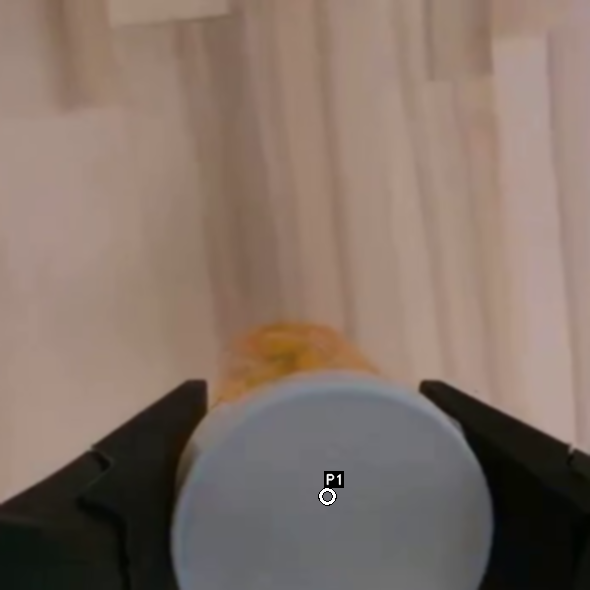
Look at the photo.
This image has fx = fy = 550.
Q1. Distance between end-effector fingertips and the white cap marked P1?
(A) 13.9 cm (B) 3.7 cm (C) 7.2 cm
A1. B

